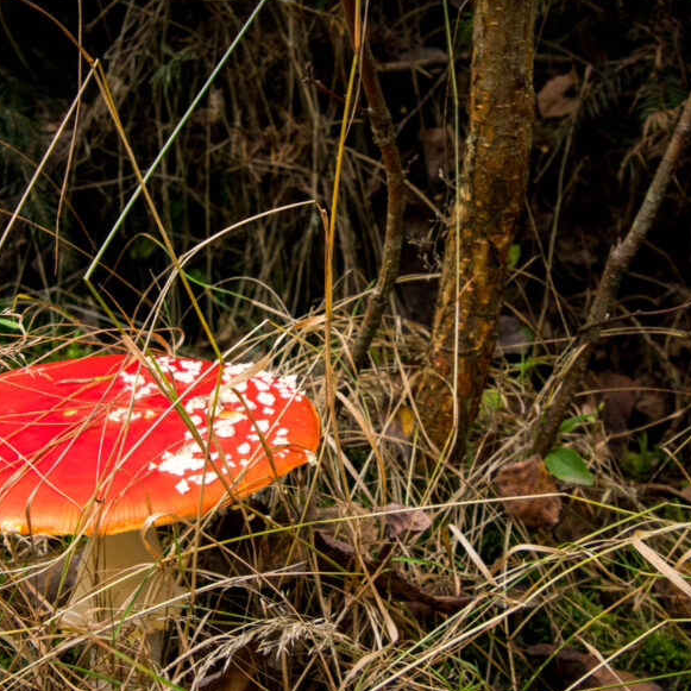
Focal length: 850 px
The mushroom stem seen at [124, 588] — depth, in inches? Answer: 12.8 in
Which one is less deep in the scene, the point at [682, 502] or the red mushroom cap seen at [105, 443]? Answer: the red mushroom cap seen at [105, 443]
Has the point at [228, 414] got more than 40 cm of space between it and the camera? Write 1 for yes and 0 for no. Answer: 0
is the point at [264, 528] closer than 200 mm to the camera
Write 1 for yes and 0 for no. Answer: 0
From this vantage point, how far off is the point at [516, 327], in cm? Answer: 47.8 cm
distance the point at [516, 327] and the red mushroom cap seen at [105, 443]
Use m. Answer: 0.271 m
